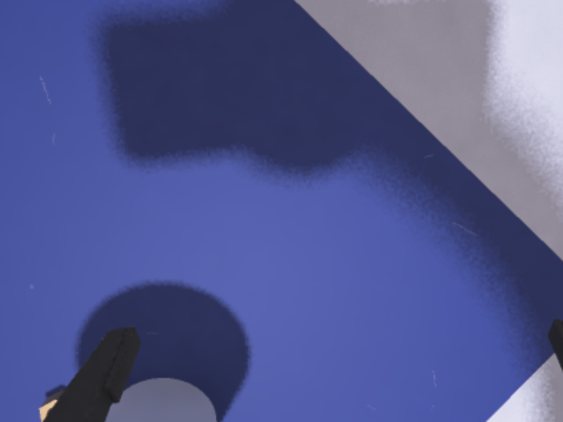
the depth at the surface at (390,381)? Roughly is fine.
Maybe 27 centimetres.
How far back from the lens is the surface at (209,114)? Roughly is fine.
Its depth is about 23 centimetres.
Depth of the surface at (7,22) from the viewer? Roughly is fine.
About 22 centimetres.
